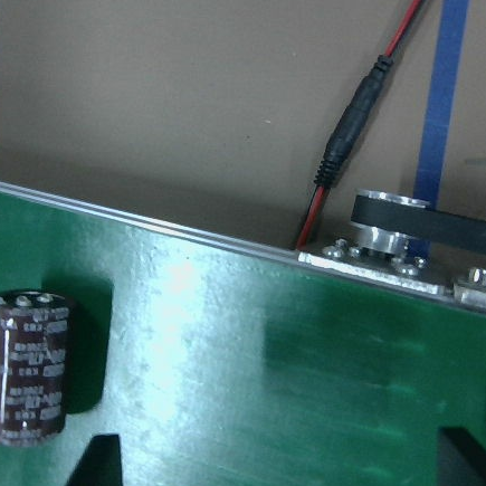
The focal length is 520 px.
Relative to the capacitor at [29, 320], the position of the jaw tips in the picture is lower.
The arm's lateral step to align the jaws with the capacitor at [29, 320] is 86 millimetres to the left.
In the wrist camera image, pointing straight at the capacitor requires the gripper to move up.
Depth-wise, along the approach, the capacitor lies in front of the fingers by 26 millimetres.
